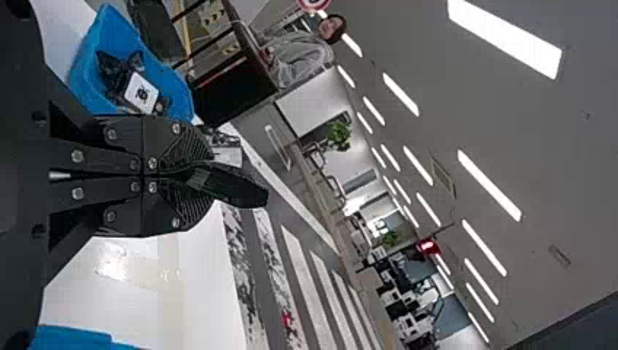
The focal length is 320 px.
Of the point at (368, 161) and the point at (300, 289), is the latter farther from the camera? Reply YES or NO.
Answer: NO
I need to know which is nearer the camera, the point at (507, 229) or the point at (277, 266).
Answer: the point at (277, 266)
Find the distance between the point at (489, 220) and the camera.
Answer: about 504 cm
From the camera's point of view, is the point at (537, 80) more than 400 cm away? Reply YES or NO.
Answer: NO
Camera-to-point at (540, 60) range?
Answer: about 225 cm
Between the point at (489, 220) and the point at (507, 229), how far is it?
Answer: about 50 cm
